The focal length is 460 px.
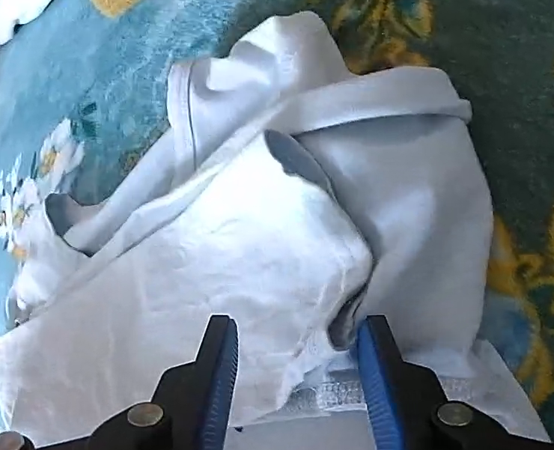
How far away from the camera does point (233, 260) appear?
167 mm

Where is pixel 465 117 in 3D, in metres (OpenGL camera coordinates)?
(0.057, 0.033, -0.130)

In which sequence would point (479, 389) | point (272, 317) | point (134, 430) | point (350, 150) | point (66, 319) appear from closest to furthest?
point (134, 430) → point (479, 389) → point (350, 150) → point (272, 317) → point (66, 319)

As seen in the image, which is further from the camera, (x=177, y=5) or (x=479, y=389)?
(x=177, y=5)

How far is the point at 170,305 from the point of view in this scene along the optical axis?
189 millimetres

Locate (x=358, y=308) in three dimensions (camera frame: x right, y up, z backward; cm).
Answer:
(2.3, -2.4, -12.6)

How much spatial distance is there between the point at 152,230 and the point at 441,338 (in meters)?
0.135

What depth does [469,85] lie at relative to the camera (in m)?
0.140

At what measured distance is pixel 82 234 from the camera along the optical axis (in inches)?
9.81

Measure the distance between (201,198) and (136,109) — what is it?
0.130 metres

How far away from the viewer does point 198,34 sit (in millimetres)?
243

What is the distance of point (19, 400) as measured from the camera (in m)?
0.274

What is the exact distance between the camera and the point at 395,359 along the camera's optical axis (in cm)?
9.7

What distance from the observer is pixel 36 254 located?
0.932 feet

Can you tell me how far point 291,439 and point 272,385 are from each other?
0.89 inches

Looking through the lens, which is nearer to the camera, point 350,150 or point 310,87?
point 350,150

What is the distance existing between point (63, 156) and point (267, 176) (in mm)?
254

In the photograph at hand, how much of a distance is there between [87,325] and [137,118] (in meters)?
0.125

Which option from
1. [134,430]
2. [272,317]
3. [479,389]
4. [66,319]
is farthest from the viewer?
[66,319]

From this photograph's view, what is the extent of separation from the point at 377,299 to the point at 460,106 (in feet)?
0.206

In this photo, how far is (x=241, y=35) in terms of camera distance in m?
0.218

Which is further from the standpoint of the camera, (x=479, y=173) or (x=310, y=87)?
(x=310, y=87)

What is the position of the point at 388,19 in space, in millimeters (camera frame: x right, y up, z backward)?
(43, 80, -164)
